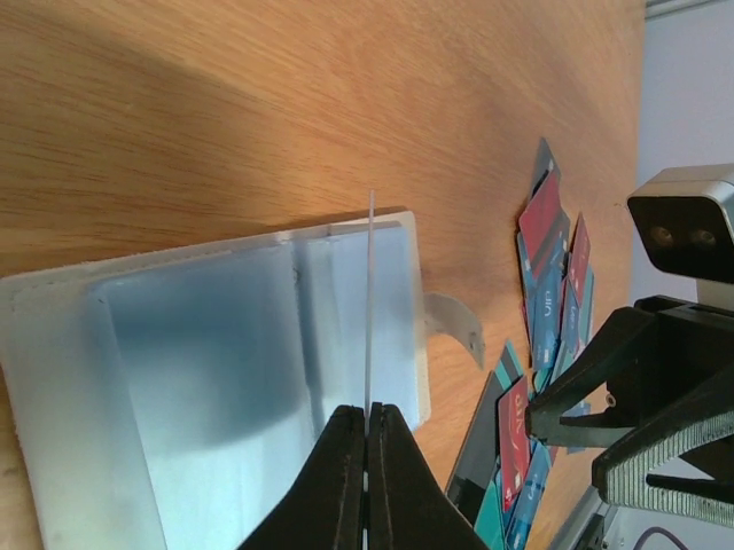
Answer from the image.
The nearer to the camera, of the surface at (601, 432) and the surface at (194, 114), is the surface at (194, 114).
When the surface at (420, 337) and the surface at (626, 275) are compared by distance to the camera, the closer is the surface at (420, 337).
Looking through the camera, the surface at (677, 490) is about 152mm away.
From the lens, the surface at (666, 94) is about 700mm away.
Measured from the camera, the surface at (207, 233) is 132mm away.
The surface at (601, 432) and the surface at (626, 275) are 556mm apart.
